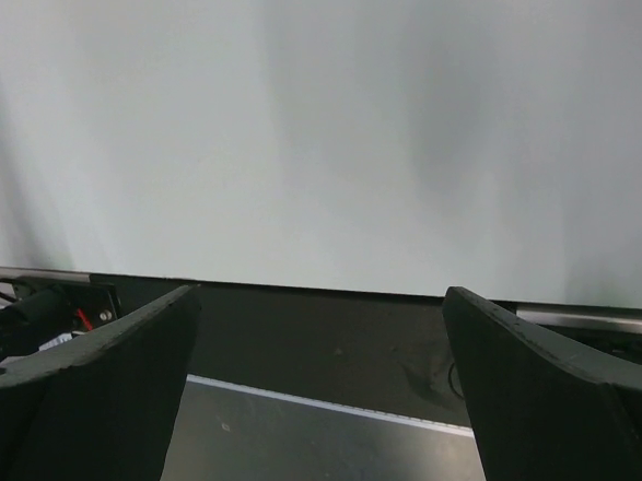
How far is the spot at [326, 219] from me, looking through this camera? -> 14.8 inches.
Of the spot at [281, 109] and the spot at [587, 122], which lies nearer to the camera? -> The spot at [587, 122].
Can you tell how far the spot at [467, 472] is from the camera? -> 15.6 inches.
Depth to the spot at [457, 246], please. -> 13.2 inches.
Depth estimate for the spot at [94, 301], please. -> 21.1 inches.
